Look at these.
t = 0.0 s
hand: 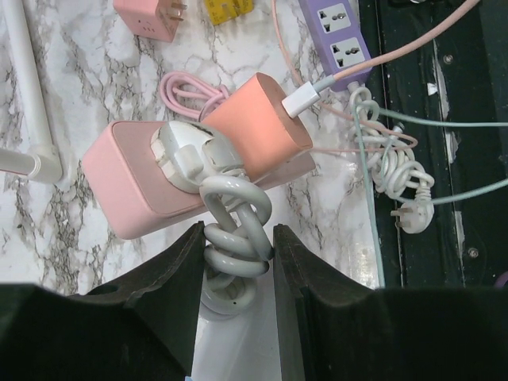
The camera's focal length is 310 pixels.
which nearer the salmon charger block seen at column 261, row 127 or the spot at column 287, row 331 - The spot at column 287, row 331.
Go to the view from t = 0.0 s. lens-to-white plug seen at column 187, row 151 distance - 0.120 m.
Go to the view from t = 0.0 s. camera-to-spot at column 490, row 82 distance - 0.381 m.
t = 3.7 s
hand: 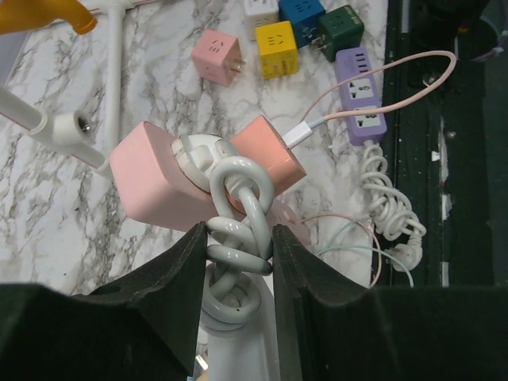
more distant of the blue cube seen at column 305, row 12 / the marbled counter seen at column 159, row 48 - The marbled counter.
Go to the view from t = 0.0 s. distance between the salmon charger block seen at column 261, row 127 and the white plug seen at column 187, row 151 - 0.038 m.
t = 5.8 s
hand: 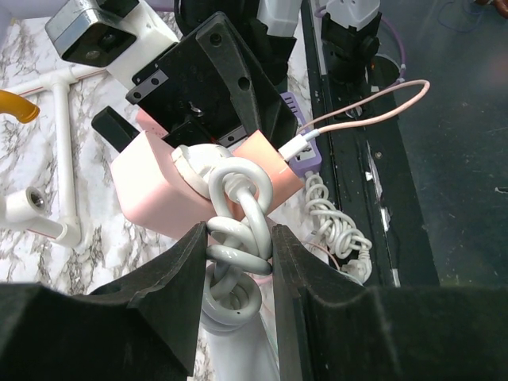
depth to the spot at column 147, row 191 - 0.137 m.
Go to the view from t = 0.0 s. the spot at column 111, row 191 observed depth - 0.119 m.
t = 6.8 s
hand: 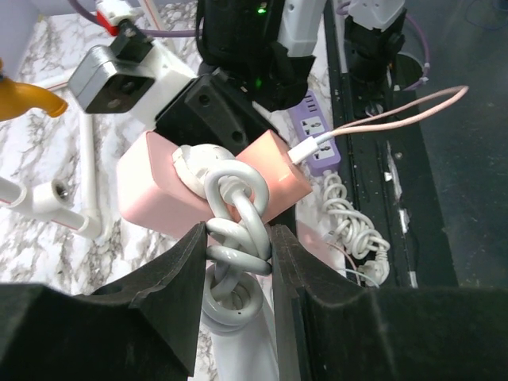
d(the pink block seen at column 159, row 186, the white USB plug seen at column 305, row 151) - 0.085 m.
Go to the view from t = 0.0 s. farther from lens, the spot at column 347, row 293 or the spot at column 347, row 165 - The spot at column 347, row 165.
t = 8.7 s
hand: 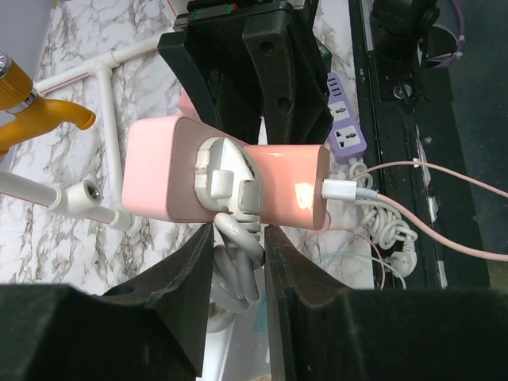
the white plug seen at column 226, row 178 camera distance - 0.130 m.
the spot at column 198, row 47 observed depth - 0.174 m.
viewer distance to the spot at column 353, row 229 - 0.482 m.
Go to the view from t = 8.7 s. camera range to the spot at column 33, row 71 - 0.722 m.
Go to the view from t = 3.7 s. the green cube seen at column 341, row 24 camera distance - 0.483 m.
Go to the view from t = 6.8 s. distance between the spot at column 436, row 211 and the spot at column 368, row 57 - 0.276 m.
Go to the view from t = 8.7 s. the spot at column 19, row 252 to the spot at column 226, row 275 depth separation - 0.452 m.
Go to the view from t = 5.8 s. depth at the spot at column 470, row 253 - 0.456 m.
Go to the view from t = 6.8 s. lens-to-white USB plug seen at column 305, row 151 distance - 0.177 m.
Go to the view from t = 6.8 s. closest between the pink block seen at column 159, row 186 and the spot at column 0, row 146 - The pink block seen at column 159, row 186.
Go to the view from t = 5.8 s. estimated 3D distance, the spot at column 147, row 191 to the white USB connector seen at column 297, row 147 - 0.087 m.
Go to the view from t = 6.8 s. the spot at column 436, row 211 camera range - 0.480 m.
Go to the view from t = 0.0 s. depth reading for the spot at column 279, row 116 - 0.137 m.
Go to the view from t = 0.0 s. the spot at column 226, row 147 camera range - 0.126 m.
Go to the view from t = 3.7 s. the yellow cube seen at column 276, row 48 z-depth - 0.482 m.
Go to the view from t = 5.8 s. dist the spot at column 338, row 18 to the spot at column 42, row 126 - 0.596 m.
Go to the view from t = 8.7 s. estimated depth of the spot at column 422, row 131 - 0.508 m.
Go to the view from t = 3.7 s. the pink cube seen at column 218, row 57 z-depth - 0.488 m.
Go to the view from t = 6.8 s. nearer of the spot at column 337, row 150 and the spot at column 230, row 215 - The spot at column 230, row 215.
